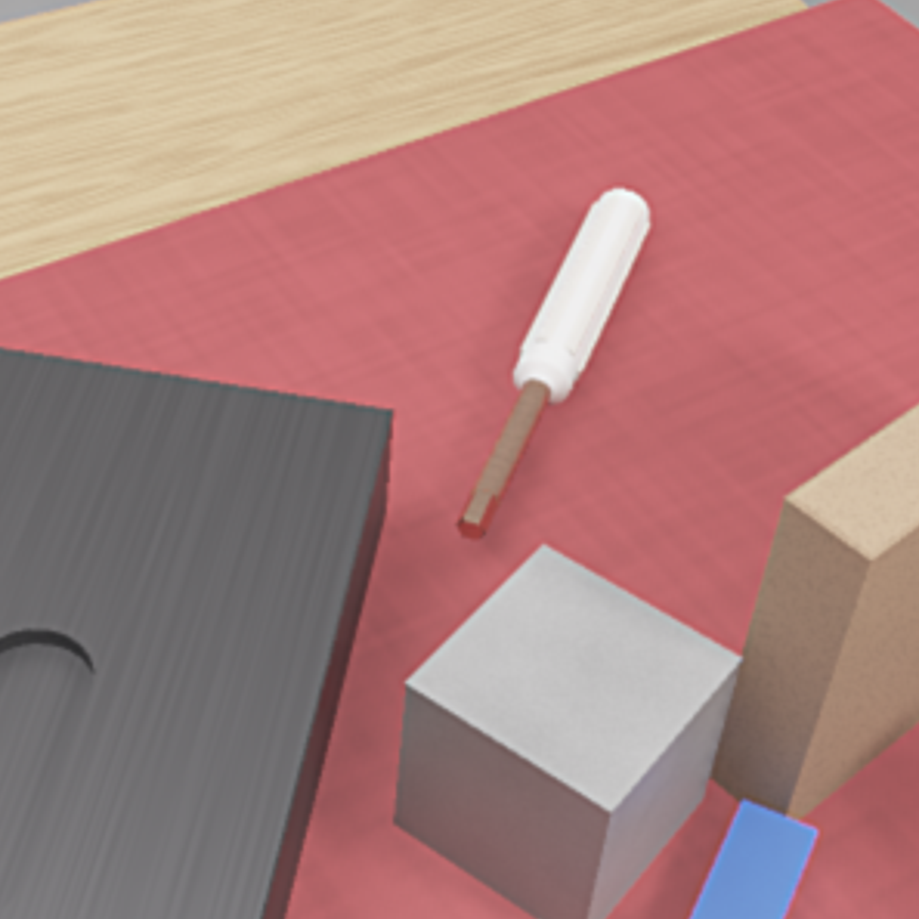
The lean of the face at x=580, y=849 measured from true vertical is 0°.
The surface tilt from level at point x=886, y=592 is 90°.
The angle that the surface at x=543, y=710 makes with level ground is 0°.
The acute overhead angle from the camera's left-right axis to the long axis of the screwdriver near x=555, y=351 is 71°.
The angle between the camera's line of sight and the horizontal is 45°.
